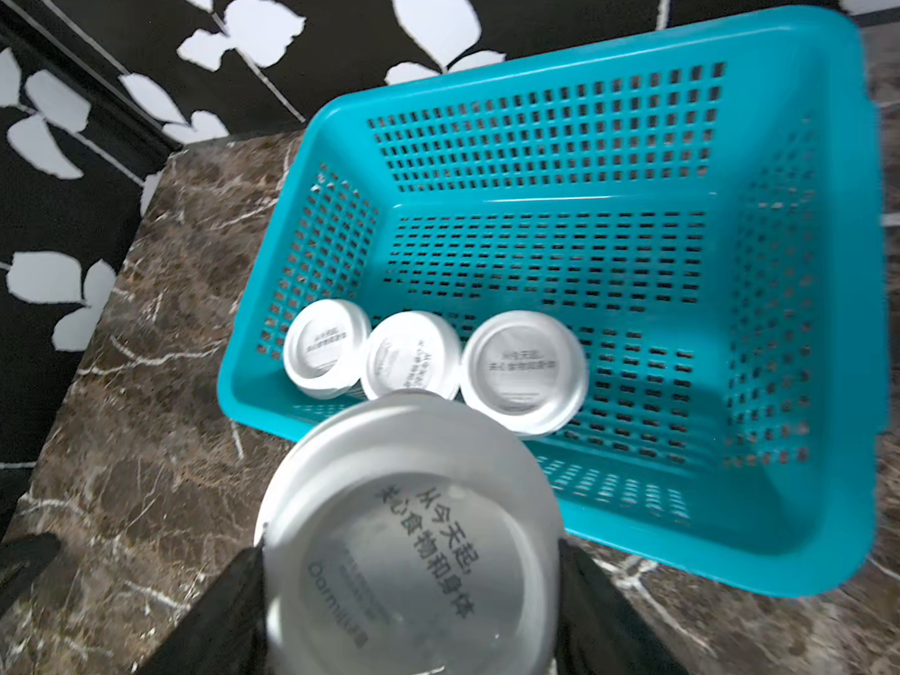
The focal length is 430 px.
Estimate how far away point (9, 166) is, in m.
0.576
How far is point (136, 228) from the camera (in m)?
0.719
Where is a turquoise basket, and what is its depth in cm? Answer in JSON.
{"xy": [638, 186], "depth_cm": 32.4}
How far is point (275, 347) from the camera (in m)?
0.345
